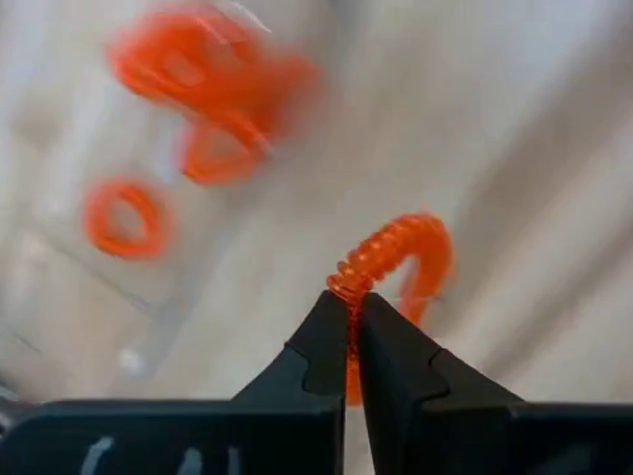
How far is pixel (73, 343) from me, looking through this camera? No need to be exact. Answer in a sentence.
Pixel (73, 343) sits about 307 millimeters away.

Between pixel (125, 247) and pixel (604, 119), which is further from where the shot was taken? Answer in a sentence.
I'd go with pixel (125, 247).

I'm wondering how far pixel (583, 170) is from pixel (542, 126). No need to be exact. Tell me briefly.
About 30 millimeters apart.

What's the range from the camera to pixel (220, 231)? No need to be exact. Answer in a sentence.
I'd say 259 millimeters.

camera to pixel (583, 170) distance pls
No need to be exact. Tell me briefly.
Roughly 209 millimeters from the viewpoint.

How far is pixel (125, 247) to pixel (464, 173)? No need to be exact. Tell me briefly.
About 210 millimeters.

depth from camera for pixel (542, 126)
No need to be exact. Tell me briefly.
Roughly 208 millimeters from the viewpoint.

